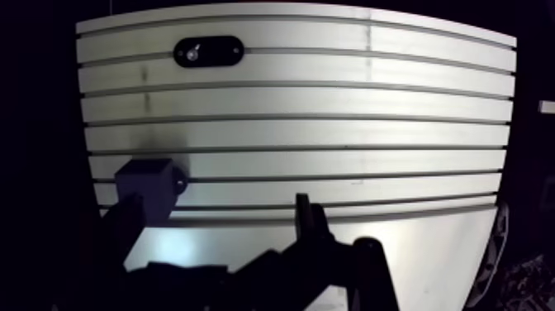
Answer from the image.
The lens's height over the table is 47.5 cm.
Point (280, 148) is 0.0 cm above the table.
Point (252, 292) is 40.3 cm above the table.
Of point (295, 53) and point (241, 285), point (241, 285) is higher.
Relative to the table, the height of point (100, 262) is 38.9 cm.
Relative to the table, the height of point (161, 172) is 6.5 cm.
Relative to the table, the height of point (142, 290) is 40.1 cm.
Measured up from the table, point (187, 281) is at 39.4 cm.
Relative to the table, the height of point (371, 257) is 38.4 cm.
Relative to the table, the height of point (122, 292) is 40.3 cm.
